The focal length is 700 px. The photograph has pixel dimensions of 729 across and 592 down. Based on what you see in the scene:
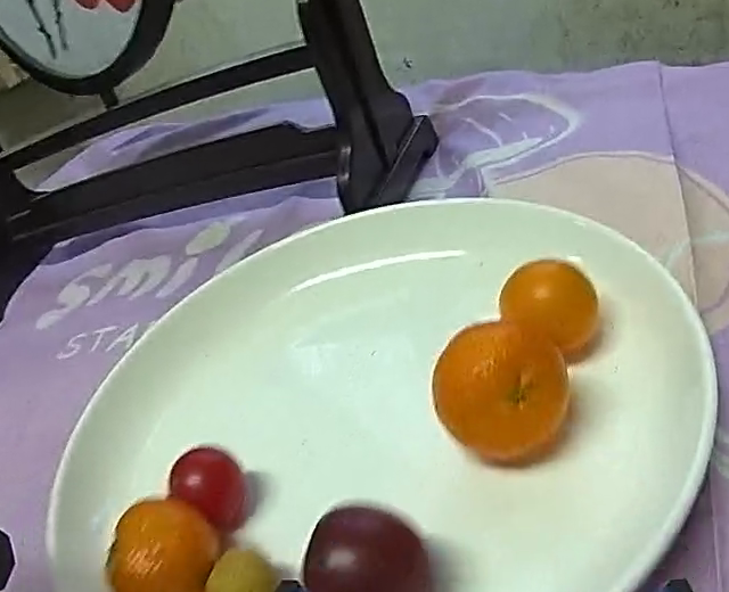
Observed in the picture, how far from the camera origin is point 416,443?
0.844 ft

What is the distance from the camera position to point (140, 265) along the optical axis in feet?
1.530

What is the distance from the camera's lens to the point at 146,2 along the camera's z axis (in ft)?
1.145

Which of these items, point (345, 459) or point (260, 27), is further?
point (260, 27)

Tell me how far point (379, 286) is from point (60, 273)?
0.317 metres

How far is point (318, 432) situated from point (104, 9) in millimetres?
289

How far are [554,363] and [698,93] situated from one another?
0.271m

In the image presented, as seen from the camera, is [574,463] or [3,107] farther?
[3,107]

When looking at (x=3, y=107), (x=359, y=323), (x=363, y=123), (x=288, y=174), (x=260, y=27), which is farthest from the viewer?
(x=3, y=107)

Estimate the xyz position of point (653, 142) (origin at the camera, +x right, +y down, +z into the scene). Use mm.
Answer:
(153, -88, 355)

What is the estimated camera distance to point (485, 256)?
12.48 inches

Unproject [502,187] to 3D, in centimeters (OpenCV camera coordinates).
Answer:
(7.3, -6.0, 37.2)

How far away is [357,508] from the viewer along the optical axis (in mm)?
194

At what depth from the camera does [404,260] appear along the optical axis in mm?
337

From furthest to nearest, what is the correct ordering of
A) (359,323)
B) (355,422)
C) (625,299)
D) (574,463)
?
(359,323) > (355,422) > (625,299) > (574,463)

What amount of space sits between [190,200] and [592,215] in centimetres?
27.2

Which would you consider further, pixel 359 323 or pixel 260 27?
pixel 260 27

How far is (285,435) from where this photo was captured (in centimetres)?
28.5

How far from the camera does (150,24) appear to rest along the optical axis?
0.362 metres

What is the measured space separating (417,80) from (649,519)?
96.3cm

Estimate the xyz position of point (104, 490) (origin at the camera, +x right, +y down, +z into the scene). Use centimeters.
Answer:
(-11.2, 7.7, 27.5)

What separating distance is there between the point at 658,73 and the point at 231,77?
0.274m

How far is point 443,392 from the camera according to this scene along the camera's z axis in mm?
229
